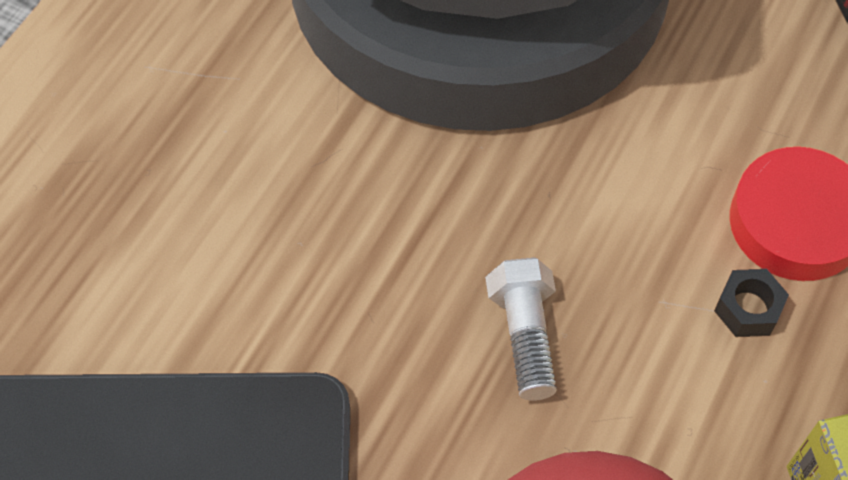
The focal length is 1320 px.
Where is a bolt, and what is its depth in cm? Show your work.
Position in the image: (526, 321)
Opposite edges: (516, 259), (538, 399)
Apparent span = √((538 − 516)² + (399 − 259)²) = 142 px
Real span ≈ 4.4 cm
Distance from the camera = focal length × real span ÷ apparent span = 1320 × 4.4 ÷ 142 = 40.9 cm
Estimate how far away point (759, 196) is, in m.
0.434
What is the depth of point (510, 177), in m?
0.453
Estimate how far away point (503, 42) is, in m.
0.437
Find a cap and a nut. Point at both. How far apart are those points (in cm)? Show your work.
Cap: pixel (793, 213), depth ≈ 43.1 cm
Nut: pixel (757, 287), depth ≈ 42.6 cm
Difference across the image ≈ 2.7 cm
Depth difference = 43.1 − 42.6 = 0.5 cm
Distance = √(difference across the image² + depth difference²) = √(2.7² + 0.5²) = 2.7 cm
